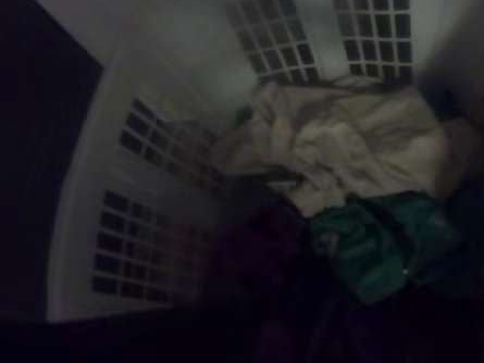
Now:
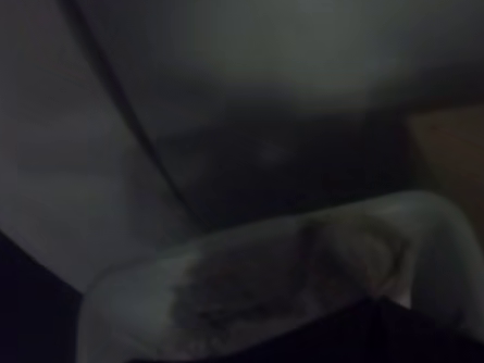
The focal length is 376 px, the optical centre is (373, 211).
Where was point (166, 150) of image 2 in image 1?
out of view
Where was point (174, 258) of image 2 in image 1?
out of view
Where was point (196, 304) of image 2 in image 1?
[242, 24]
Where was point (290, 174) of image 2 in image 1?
out of view
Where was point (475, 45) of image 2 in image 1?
out of view
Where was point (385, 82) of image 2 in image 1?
out of view
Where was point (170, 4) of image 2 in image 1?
out of view
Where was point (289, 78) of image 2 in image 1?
out of view
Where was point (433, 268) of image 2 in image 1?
out of view
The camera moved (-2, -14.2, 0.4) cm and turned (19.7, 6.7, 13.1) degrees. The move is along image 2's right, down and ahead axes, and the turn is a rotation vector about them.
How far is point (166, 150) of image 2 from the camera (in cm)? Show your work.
Match in image 1: out of view, so can't triangulate
Depth by eye ~ 55.8 cm
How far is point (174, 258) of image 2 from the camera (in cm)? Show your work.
Match in image 1: out of view, so can't triangulate
Depth by eye ~ 34.7 cm
